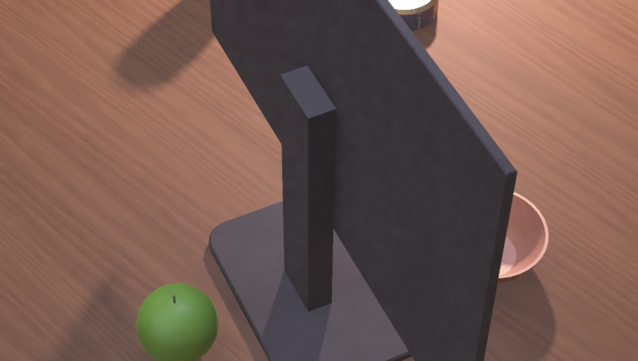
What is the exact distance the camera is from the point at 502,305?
1.319 m

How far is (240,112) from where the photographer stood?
148.4 centimetres

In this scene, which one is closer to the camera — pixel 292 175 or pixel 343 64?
pixel 343 64

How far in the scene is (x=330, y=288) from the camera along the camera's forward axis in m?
1.289

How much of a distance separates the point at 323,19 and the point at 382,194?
145 mm

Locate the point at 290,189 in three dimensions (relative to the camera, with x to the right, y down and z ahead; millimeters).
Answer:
(-26, 8, 1217)

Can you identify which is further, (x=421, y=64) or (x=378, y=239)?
(x=378, y=239)

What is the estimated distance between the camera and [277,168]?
1.432 meters

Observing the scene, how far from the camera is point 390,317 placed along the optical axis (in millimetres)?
1158

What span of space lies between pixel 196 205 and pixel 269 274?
0.404ft

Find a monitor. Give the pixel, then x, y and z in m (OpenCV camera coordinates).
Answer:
[364, 183], at (0.037, 0.002, 1.103)

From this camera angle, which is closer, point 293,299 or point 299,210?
point 299,210

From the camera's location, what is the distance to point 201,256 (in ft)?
4.449

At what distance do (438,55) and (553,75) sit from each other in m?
0.131

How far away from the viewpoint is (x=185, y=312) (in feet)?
4.032

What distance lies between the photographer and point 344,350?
4.174 ft

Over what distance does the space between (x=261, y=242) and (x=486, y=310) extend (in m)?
0.436

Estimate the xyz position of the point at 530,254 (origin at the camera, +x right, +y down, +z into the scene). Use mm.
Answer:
(208, 73, 1340)
